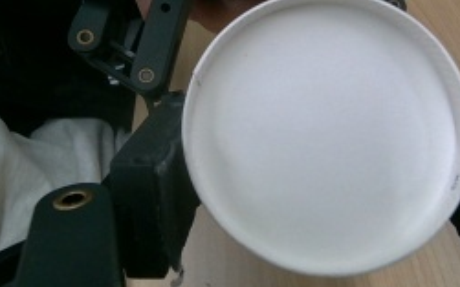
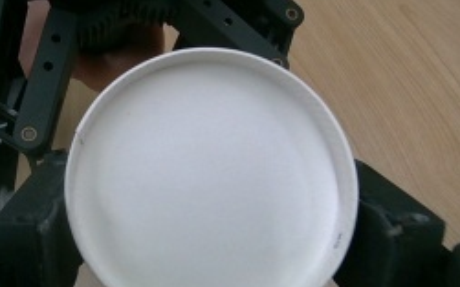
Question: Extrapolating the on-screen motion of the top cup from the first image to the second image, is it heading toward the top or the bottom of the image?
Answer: The bottom.

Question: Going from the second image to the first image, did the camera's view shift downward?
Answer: Yes.

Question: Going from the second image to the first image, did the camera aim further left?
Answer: Yes.

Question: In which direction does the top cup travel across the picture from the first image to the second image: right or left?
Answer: Left.

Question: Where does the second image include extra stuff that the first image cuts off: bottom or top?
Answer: Top.

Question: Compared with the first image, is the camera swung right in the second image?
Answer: Yes.

